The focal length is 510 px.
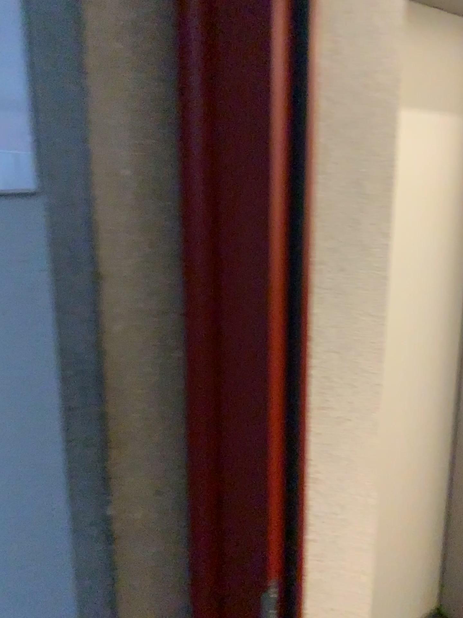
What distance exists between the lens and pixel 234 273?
0.49 metres

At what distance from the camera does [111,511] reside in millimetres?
520

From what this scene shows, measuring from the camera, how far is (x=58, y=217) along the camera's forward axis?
1.51 feet

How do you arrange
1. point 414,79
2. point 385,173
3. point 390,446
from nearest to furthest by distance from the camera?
1. point 385,173
2. point 414,79
3. point 390,446

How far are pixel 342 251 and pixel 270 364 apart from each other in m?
0.22

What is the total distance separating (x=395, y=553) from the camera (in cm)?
165

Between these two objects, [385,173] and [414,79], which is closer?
[385,173]

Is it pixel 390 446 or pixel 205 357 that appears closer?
pixel 205 357

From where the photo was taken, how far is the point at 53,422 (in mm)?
583

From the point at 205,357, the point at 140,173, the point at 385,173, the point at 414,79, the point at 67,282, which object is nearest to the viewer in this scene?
the point at 140,173

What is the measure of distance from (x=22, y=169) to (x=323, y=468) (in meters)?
0.53

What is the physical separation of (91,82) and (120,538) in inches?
17.2

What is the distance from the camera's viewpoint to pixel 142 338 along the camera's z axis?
1.53 feet

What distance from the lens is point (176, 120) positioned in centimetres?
46

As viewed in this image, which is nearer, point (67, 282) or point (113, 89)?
point (113, 89)

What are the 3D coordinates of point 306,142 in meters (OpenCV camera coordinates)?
(0.07, -0.15, 0.48)

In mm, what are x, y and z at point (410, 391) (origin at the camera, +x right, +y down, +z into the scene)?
(571, 282, 1628)

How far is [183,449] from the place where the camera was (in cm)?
54

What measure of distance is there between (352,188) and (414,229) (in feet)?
3.14

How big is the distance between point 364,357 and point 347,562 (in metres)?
0.32

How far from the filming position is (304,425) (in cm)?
53

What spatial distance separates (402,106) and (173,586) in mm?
1286

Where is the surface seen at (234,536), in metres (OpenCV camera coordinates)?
(0.00, 0.25, 0.55)
